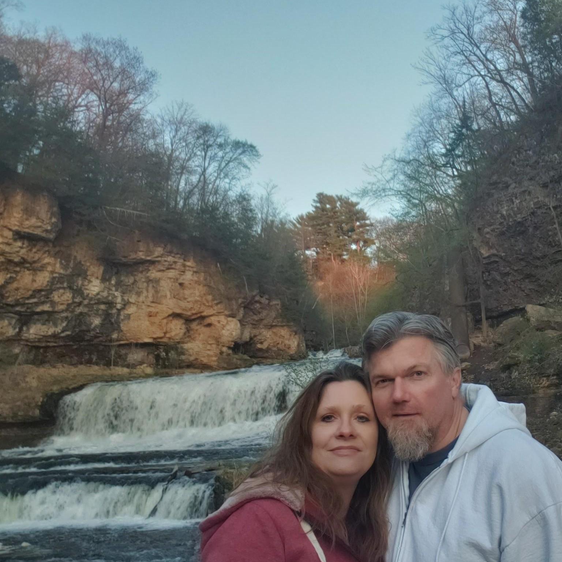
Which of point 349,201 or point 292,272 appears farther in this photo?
point 349,201

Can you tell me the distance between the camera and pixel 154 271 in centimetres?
2009

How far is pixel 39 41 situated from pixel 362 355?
29364 millimetres

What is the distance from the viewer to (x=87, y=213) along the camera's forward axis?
18.9 meters

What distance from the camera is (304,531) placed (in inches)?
61.9

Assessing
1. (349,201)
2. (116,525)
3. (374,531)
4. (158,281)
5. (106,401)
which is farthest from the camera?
(349,201)

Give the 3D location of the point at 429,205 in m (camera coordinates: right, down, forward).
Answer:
(4.64, -2.37, 18.70)

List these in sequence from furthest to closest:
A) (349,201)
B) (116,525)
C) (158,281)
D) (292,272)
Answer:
(349,201), (292,272), (158,281), (116,525)

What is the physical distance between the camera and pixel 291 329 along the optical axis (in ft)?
76.1

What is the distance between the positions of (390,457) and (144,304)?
18.2 m

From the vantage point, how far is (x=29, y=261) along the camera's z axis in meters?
17.1

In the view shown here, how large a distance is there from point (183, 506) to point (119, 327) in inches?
474

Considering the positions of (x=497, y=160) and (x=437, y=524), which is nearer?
(x=437, y=524)

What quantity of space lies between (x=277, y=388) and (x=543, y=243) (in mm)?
7382

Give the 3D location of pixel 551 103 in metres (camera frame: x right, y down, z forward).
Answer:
(6.70, -4.39, 14.96)

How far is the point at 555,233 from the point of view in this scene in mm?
14140

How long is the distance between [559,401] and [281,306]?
45.0 feet

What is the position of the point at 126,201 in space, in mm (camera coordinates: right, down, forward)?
(-5330, -2754, 20310)

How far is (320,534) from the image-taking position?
1635 millimetres

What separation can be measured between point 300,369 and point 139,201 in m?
9.79

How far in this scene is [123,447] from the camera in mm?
13612

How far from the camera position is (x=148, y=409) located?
14.9 meters

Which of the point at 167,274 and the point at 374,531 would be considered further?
the point at 167,274
